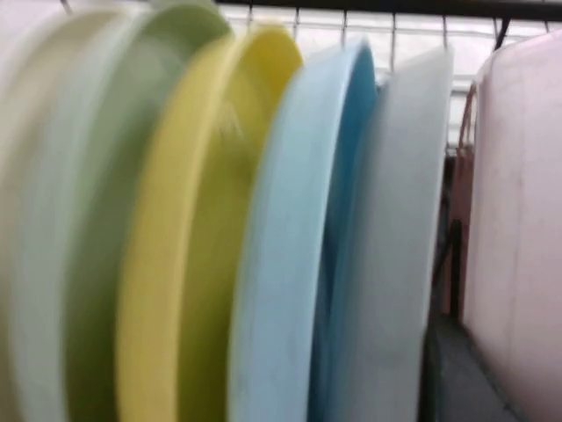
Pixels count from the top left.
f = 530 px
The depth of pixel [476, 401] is 80 mm.
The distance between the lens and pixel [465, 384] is 84 mm.
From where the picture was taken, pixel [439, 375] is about 87 mm away.
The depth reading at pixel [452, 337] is 100 mm.
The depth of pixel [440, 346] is 96 mm.
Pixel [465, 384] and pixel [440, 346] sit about 12 mm from each other.
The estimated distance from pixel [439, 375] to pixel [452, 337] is 15 mm.
